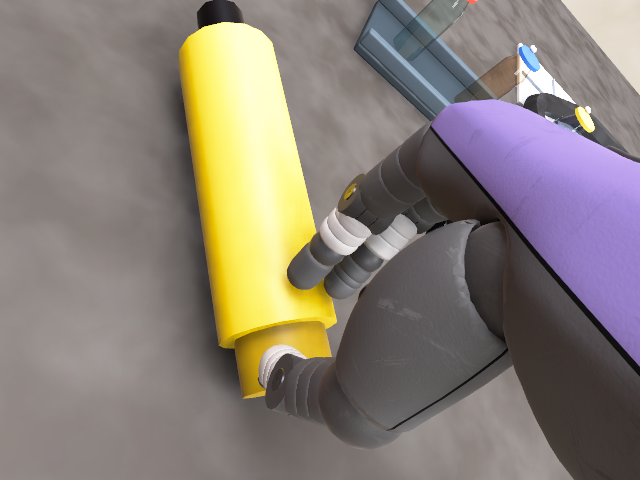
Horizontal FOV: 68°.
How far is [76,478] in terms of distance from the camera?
16.3cm

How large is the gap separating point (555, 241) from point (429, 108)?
0.36 meters

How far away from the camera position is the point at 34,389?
0.17 metres

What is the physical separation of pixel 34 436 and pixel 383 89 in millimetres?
336

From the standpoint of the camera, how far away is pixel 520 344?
7.0 cm

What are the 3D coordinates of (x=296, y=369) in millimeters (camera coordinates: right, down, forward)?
(-7, 36, 131)

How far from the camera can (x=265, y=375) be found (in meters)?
0.15

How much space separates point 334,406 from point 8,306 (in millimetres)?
135

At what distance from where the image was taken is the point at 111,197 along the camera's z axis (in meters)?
0.21

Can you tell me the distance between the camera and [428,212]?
0.16 metres

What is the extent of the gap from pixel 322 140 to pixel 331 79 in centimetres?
6.4

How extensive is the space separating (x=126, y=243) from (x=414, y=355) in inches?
6.29

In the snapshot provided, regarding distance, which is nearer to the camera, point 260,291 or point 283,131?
point 260,291

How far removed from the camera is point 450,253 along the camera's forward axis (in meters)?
0.08

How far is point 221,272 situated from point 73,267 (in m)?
0.06

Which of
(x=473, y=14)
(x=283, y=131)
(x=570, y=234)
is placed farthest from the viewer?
(x=473, y=14)

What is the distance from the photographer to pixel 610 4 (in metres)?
2.42

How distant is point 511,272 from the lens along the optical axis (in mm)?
73

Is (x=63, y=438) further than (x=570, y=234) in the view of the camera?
Yes

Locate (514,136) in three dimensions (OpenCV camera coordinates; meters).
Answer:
(0.038, -0.020, 0.093)

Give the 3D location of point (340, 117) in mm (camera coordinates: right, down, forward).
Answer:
(15, -88, 340)

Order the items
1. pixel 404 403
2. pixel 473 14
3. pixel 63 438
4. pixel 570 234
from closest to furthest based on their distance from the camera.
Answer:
1. pixel 570 234
2. pixel 404 403
3. pixel 63 438
4. pixel 473 14

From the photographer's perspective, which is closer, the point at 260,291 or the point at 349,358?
the point at 349,358
